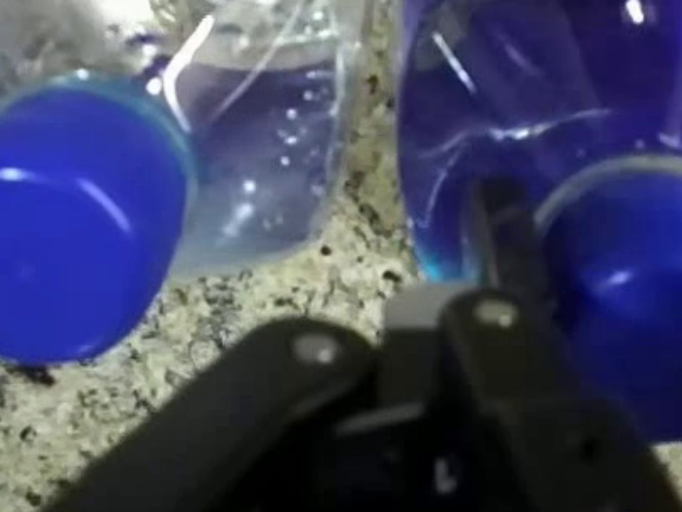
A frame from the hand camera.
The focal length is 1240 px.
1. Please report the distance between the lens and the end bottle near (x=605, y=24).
Looks like 6.7 in.
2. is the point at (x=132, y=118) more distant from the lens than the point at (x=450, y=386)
yep
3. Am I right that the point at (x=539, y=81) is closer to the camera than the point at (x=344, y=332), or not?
nope
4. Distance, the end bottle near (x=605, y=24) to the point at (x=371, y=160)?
It's about 6.7 in.
